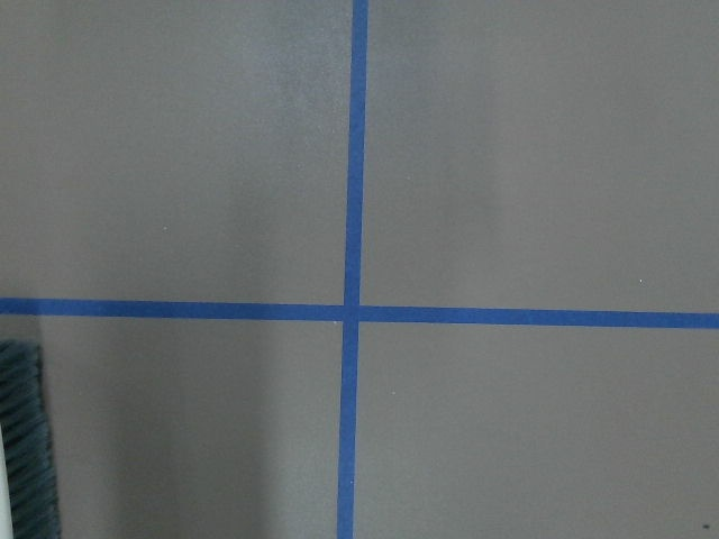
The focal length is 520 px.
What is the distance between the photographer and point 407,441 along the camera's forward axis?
323 mm

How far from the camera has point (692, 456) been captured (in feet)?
1.091

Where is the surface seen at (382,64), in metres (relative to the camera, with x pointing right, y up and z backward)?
(0.014, 0.130, -0.333)

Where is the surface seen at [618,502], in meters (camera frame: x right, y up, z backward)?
(0.163, -0.149, -0.329)

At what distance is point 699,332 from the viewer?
336 mm

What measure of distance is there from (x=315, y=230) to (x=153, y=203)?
3.97 inches

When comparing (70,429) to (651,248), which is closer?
(70,429)

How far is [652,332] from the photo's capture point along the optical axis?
0.334m

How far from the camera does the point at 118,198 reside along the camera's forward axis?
31.9 centimetres

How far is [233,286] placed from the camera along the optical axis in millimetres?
321

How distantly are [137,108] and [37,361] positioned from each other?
0.544 feet

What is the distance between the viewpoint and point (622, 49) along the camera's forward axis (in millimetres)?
341

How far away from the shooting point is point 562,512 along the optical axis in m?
0.326

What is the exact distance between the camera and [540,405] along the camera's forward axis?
0.329 metres

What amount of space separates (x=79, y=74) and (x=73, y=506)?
0.264 m

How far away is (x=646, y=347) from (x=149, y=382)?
1.027 ft

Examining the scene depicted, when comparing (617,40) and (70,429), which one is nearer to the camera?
(70,429)

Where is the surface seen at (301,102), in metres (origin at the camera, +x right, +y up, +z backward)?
(-0.037, 0.104, -0.329)

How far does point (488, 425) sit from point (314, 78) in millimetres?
245
